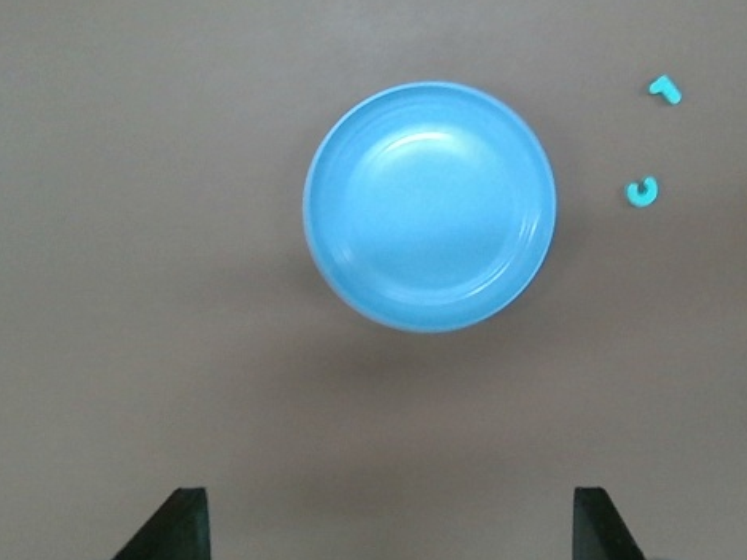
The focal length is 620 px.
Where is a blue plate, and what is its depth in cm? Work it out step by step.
Pixel: (429, 201)
Opposite edges: (305, 206), (555, 206)
Apparent size = 555 - 305 = 250 px
Physical size ≈ 19.6 cm
Distance = focal length × physical size / apparent size = 620 × 19.6 / 250 = 48.6 cm
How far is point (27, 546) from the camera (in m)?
0.557
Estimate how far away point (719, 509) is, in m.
0.584
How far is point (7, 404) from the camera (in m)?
0.526
